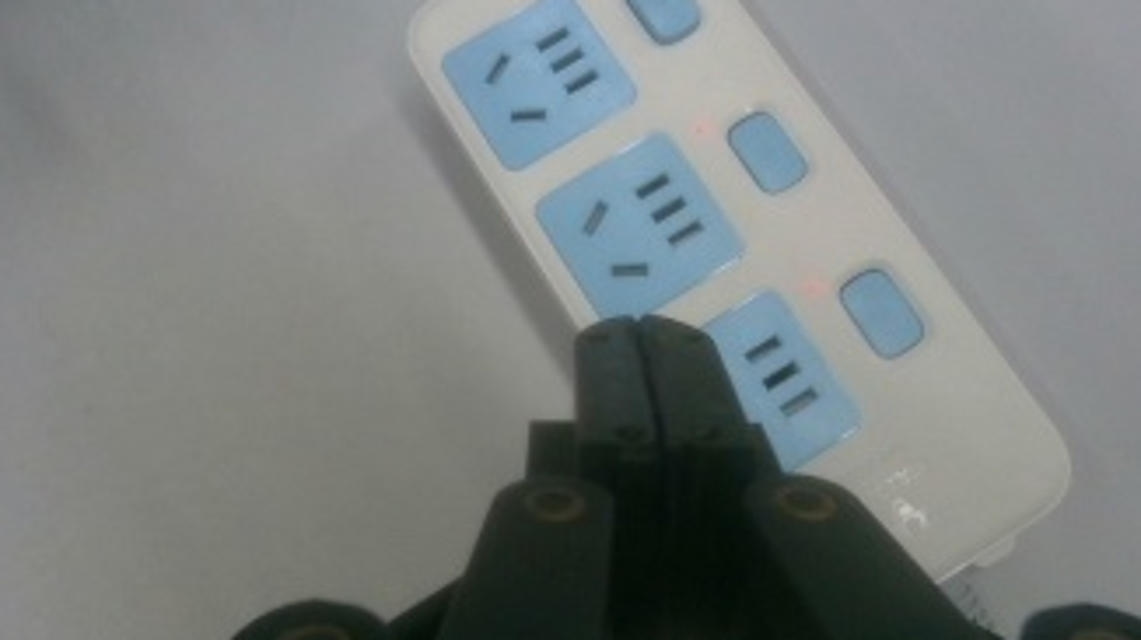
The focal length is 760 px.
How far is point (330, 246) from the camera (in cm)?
19.9
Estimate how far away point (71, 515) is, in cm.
19.0
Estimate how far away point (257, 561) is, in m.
0.185
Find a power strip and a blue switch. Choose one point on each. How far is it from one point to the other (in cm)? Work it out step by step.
Power strip: pixel (698, 208), depth ≈ 16.3 cm
Blue switch: pixel (764, 145), depth ≈ 16.5 cm
Offset in the image plane ≈ 2.0 cm
Depth offset = 16.5 − 16.3 = 0.2 cm
Distance = √(offset in the image plane² + depth offset²) = √(2.0² + 0.2²) = 2.0 cm
